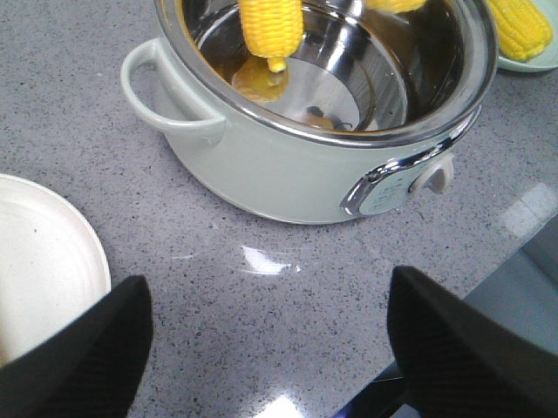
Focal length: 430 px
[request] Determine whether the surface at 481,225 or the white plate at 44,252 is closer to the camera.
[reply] The nearer to the camera, of the surface at 481,225 and the white plate at 44,252, is the white plate at 44,252.
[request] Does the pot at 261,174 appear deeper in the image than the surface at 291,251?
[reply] nope
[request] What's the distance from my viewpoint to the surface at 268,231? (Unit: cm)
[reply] Relative to the camera, the surface at 268,231 sits at a depth of 34.0 centimeters.
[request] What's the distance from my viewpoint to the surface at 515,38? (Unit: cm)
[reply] The z-distance from the camera to the surface at 515,38 is 46.2 centimeters.
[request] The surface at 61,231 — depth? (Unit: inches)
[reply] The camera sees the surface at 61,231 at a depth of 12.2 inches.
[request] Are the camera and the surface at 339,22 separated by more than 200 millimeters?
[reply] yep
